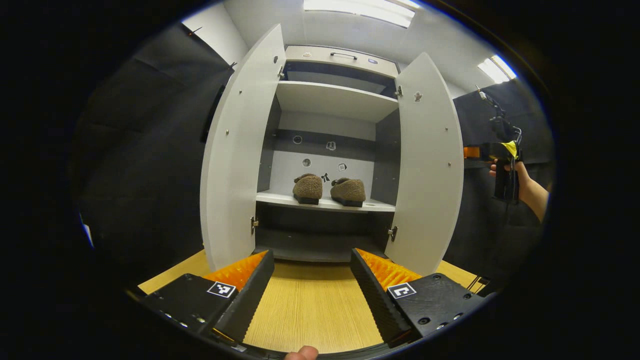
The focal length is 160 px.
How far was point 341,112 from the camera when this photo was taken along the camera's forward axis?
67.6cm

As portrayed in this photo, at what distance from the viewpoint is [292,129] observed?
732mm

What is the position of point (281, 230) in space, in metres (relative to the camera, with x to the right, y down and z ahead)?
(-0.175, 0.257, 0.699)

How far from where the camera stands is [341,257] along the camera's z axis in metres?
0.494

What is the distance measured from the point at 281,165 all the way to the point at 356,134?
39.9cm

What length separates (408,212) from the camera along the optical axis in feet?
1.383

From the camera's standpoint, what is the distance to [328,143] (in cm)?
73.9

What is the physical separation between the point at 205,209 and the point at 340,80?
2.572 ft

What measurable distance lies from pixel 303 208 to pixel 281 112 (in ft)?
1.824

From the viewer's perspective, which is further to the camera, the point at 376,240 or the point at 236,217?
the point at 376,240

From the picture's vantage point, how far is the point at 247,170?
385 millimetres

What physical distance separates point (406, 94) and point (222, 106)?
22.55 inches

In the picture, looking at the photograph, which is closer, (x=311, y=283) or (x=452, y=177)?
(x=452, y=177)

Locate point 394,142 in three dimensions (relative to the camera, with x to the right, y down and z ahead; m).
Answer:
(0.295, -0.176, 0.563)

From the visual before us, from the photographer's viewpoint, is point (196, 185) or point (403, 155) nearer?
point (403, 155)

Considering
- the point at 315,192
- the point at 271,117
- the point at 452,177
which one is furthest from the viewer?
the point at 271,117

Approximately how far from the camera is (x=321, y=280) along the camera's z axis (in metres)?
0.519

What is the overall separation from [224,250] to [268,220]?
476 mm

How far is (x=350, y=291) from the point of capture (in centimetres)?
43.8

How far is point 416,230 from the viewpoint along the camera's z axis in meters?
0.367

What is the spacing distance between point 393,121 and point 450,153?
1.176ft

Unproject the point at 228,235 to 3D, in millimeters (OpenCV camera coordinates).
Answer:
(-197, 132, 291)

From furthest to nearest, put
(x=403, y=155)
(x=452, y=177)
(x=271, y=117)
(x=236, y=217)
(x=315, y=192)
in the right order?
(x=271, y=117) > (x=403, y=155) > (x=315, y=192) > (x=236, y=217) > (x=452, y=177)
